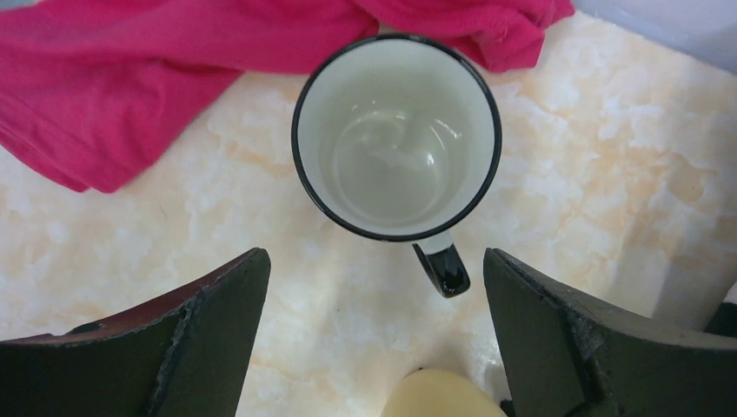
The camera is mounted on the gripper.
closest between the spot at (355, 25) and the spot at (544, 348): the spot at (544, 348)
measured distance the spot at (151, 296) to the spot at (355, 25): 0.223 metres
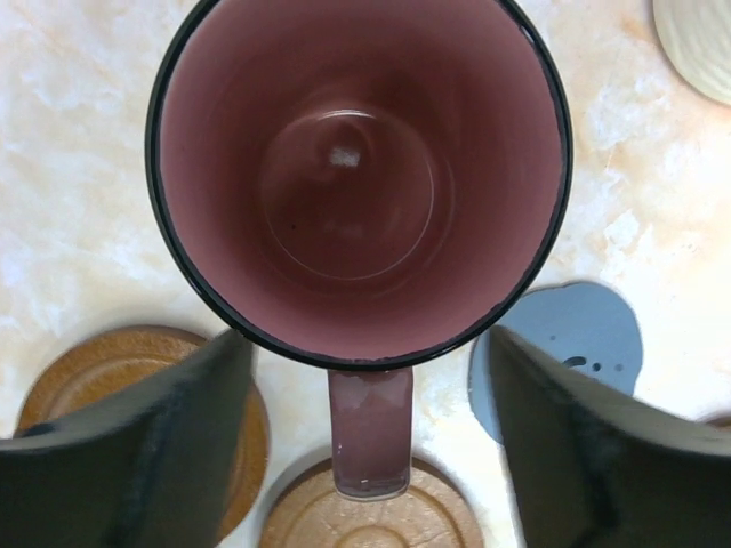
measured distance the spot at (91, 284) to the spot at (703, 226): 0.287 metres
